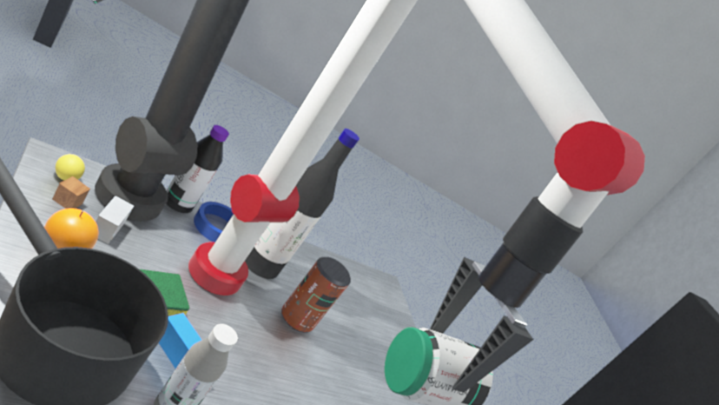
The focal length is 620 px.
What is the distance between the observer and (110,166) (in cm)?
101.9

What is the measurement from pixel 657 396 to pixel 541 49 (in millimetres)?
1820

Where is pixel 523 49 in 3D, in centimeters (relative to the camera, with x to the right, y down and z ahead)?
(17.9, -16.7, 67.5)

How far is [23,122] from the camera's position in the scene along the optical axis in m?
2.48

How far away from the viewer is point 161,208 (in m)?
1.02

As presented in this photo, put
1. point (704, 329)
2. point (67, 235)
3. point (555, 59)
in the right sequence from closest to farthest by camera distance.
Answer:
point (555, 59)
point (67, 235)
point (704, 329)

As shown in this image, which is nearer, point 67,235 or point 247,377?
point 67,235

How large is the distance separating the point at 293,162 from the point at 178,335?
28.4 centimetres

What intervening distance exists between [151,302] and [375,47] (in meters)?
0.44

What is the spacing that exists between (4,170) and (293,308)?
468 millimetres

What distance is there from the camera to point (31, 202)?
90.3cm

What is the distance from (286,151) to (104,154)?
2.01 m

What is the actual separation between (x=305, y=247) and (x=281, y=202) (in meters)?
0.34

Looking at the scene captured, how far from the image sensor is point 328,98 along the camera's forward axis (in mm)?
846

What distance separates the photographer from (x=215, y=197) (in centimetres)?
287.9

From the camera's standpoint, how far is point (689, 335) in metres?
2.06

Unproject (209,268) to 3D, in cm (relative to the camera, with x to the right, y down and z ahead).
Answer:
(-23.4, 10.4, 96.3)

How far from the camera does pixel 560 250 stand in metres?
0.66

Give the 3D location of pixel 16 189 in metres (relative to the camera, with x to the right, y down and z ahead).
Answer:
(-0.412, -0.016, 0.743)

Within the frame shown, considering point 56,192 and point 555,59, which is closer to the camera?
point 555,59

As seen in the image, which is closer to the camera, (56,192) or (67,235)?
(67,235)

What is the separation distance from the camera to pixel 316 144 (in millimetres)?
882

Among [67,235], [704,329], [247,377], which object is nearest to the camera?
[67,235]
